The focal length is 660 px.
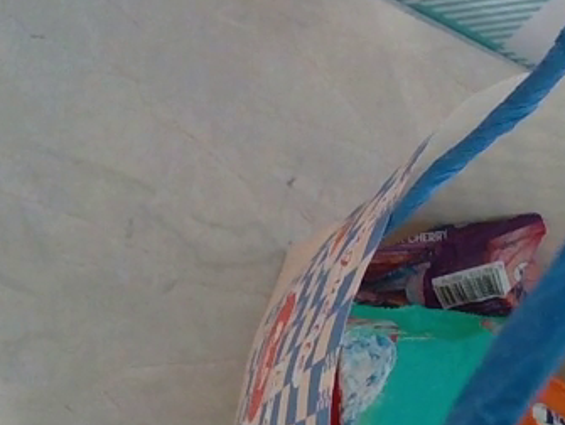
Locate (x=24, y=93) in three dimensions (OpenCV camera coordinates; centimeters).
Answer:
(-15.4, -7.1, 41.5)

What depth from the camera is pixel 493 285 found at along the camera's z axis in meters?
0.308

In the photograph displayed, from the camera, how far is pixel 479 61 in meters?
0.564

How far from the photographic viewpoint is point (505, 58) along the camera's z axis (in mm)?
587

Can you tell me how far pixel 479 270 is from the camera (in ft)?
1.015

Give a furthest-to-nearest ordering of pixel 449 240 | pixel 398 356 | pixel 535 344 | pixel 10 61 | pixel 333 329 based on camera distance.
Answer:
pixel 10 61 > pixel 449 240 > pixel 398 356 > pixel 333 329 > pixel 535 344

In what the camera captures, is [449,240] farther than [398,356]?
Yes

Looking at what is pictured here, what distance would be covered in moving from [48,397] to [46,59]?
206mm

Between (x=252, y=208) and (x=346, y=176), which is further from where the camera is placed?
(x=346, y=176)

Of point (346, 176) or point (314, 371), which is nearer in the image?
point (314, 371)

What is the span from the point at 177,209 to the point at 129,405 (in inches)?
4.82

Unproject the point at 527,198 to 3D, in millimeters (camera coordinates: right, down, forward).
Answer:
(112, -7, 295)

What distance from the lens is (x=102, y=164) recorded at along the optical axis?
0.415m

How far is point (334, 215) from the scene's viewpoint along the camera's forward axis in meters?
0.460

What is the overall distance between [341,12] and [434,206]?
258 millimetres

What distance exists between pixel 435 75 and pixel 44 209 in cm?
32.0

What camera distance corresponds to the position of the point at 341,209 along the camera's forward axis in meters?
0.463

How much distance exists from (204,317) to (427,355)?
17.5 cm

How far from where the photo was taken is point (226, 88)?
46.6 cm

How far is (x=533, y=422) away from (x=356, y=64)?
0.324m

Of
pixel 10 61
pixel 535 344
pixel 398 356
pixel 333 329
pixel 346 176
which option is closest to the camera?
pixel 535 344

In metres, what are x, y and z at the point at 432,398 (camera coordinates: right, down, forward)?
(0.060, 0.074, 0.257)

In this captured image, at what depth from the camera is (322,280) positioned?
0.178m
